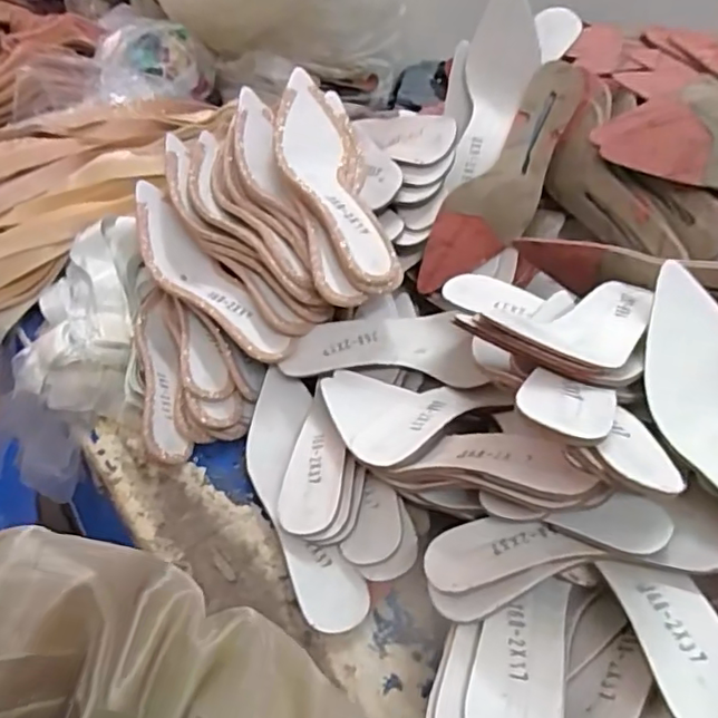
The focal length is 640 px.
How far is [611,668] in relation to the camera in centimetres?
37.4

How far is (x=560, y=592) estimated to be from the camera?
40.0 cm

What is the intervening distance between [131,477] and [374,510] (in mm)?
221

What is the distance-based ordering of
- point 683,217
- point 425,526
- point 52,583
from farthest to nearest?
1. point 683,217
2. point 425,526
3. point 52,583

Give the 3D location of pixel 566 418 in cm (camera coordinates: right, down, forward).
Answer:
(10.7, 3.1, 33.1)

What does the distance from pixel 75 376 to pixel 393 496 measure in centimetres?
31.5

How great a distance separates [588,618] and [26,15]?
4.517 ft

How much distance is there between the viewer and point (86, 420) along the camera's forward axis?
59.3 centimetres

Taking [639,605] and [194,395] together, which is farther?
[194,395]

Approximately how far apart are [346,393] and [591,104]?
13.52 inches

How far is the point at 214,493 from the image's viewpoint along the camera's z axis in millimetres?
544

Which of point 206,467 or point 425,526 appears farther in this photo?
point 206,467

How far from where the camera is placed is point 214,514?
529 millimetres

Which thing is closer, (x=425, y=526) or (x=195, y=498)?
(x=425, y=526)

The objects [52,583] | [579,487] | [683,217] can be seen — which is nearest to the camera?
[52,583]

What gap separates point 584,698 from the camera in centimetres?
36.7

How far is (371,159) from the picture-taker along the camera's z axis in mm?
620

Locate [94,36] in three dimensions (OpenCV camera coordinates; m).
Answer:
(-0.475, -0.579, 1.149)

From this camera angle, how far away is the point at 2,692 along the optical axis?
231 millimetres

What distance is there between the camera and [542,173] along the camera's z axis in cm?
57.6

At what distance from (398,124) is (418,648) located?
0.48 m

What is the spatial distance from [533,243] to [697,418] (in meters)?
0.22

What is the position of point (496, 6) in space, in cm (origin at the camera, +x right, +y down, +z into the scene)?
(13.2, -33.8, 61.3)
